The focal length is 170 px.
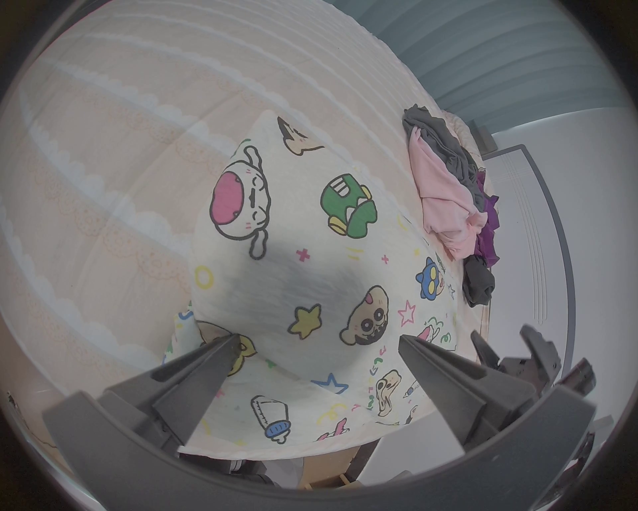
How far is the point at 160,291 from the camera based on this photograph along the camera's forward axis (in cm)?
7.7

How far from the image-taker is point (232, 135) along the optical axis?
0.108 meters

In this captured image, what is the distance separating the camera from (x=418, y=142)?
243 mm

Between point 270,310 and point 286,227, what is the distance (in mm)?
44

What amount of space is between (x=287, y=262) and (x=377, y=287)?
0.071 metres

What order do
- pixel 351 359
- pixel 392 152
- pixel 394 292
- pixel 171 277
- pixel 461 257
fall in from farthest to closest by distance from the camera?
pixel 461 257 → pixel 392 152 → pixel 394 292 → pixel 351 359 → pixel 171 277

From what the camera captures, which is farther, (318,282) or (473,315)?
(473,315)

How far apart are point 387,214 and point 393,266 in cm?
4.5

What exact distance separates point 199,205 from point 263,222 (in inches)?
2.03

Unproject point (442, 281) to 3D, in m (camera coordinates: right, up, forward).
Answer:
(0.144, -0.030, 0.173)

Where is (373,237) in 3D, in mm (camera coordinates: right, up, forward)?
(41, 13, 126)

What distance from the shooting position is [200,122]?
9.4 cm

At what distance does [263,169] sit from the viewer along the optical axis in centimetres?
8.9

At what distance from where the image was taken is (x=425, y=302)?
15.5 cm

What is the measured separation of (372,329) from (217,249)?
0.111m

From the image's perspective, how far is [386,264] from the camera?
0.425ft

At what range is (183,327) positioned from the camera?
0.240ft

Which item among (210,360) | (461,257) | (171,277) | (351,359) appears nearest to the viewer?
(210,360)

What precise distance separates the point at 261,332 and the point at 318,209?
77 millimetres

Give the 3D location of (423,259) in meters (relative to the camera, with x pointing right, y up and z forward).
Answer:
(0.105, -0.004, 0.157)

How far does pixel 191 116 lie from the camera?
0.294 ft

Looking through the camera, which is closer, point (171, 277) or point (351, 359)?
point (171, 277)

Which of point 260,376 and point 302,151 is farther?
point 302,151
